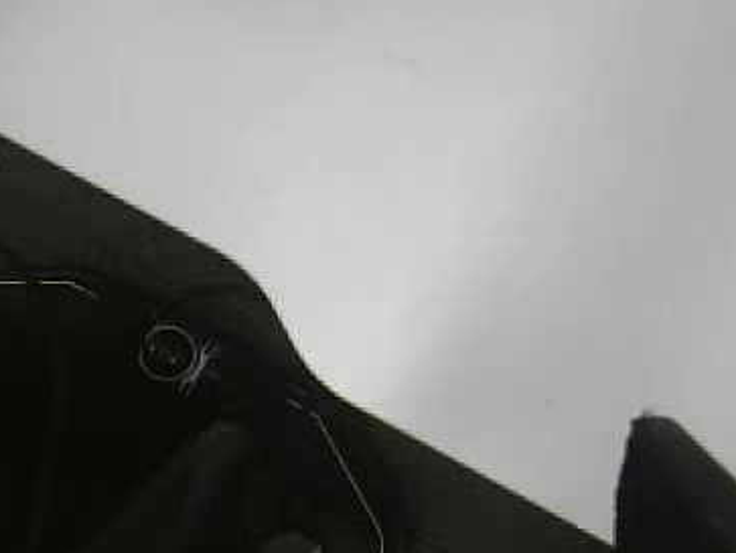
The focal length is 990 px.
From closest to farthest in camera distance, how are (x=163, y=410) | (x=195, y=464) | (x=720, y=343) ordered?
(x=195, y=464)
(x=720, y=343)
(x=163, y=410)

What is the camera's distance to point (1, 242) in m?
1.082

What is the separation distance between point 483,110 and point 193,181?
10.1cm

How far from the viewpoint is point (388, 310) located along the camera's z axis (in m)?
0.333

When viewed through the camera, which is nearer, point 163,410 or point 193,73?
point 193,73

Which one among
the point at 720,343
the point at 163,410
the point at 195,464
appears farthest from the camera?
the point at 163,410

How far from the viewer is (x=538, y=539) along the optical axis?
39.07 inches

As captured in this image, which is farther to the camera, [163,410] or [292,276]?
[163,410]

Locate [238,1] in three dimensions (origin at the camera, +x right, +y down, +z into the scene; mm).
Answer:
(-44, -95, 350)

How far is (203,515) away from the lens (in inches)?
3.77

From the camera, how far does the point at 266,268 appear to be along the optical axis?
33.9cm

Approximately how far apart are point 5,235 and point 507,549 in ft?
2.025

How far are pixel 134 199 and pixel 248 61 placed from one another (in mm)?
61

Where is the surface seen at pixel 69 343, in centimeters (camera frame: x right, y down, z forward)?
(-28.8, 6.5, 99.7)

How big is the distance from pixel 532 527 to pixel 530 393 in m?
0.712

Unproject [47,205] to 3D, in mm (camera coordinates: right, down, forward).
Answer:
(-334, -74, 1082)

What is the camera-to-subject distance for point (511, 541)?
3.267 ft

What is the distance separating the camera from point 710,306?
32.2 cm

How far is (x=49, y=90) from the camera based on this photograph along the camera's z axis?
1.163ft

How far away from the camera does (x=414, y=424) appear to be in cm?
32.9

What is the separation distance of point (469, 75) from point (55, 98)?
0.465 ft

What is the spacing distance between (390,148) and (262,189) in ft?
0.149

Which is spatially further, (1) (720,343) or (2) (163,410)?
(2) (163,410)
